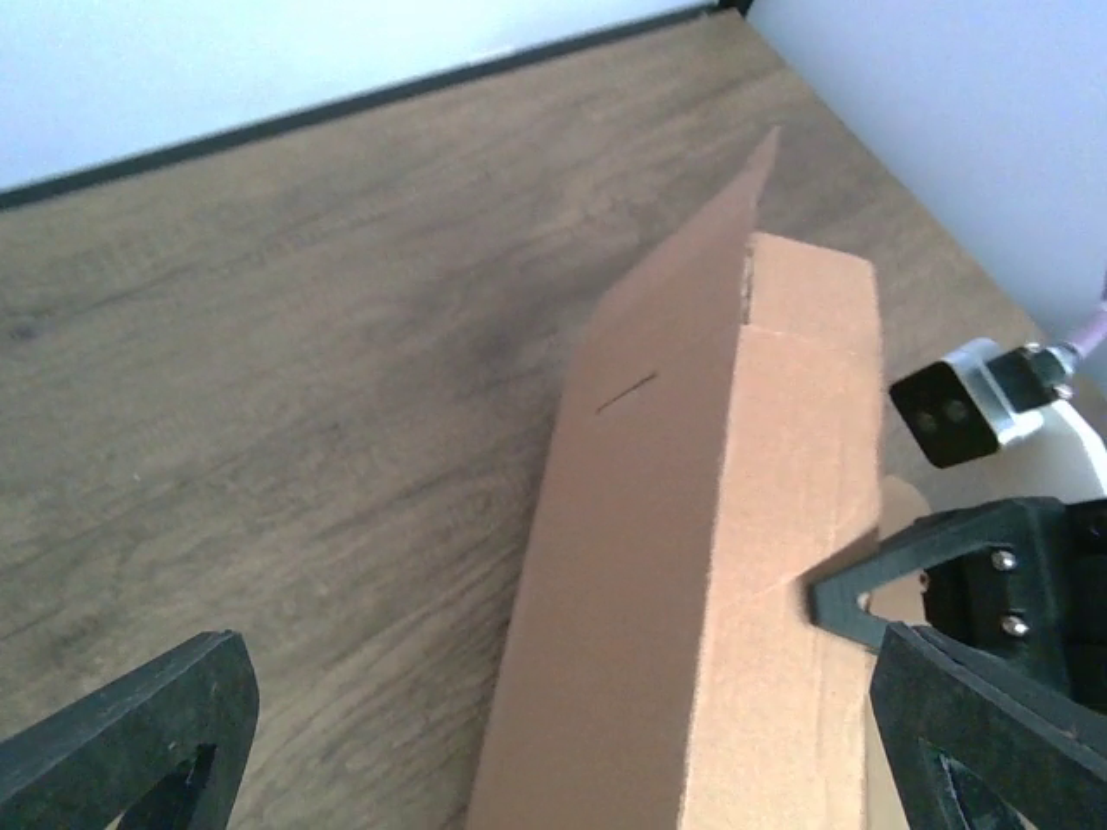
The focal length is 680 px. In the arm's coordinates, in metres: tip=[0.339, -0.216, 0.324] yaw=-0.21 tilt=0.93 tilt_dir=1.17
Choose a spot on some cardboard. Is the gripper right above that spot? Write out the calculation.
Cardboard: at (670, 692)
Where the gripper would land: (428, 742)
Error right in the image ≈ 0.067 m
Error up in the image ≈ 0.010 m
Image right, in the arm's axes = (cos(yaw), sin(yaw)) = (cos(-0.21), sin(-0.21)) = (0.978, -0.208)
Image up, in the arm's axes = (-sin(yaw), cos(yaw)) = (0.208, 0.978)
Move = error right × image right + error up × image up = 0.067 × (0.978, -0.208) + 0.010 × (0.208, 0.978) = (0.068, -0.004) m
Goal = tip + move = (0.339, -0.216) + (0.068, -0.004) = (0.407, -0.220) m
Length of the move = √(0.068² + (-0.004)²) = 0.068 m
Lined up (within 0.02 m)? 0.068 ≥ 0.02, so no
